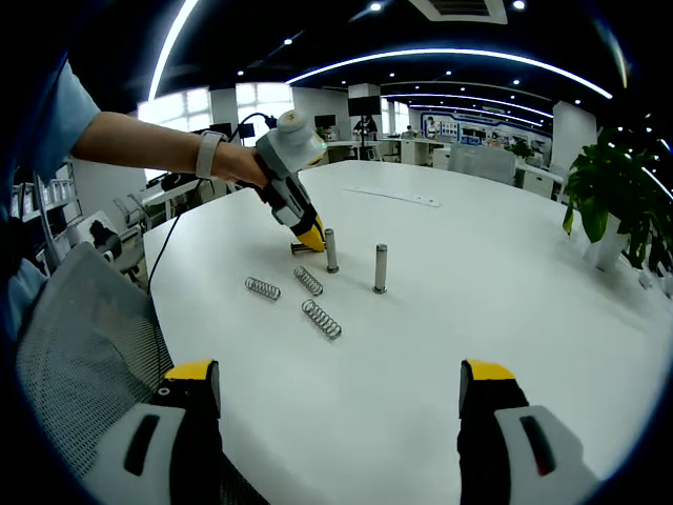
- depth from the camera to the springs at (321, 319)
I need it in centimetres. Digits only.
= 21.7
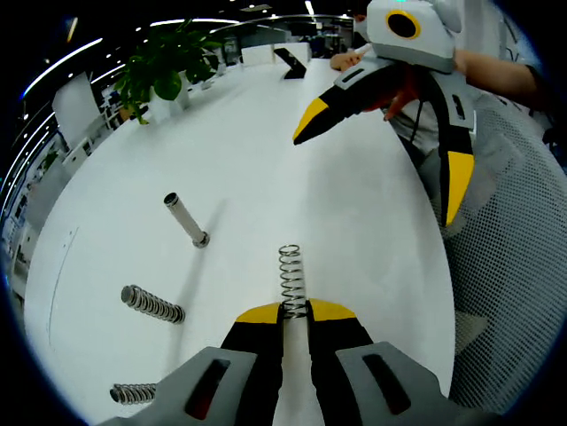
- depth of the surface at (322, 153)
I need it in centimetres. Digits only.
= 23.5
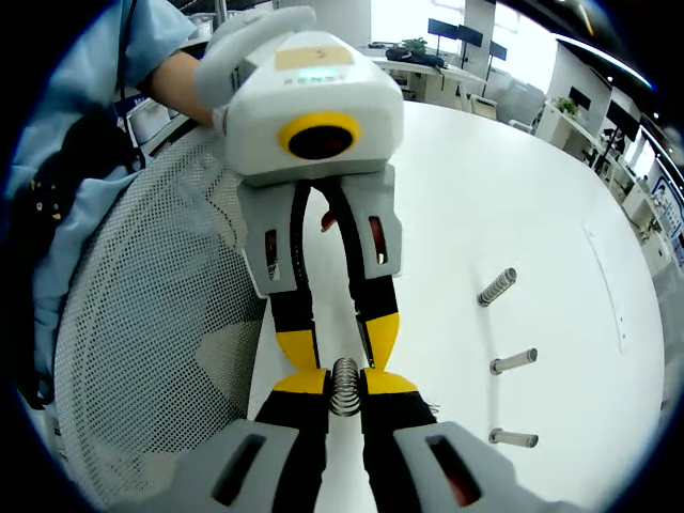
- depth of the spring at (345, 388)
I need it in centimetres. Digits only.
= 9.7
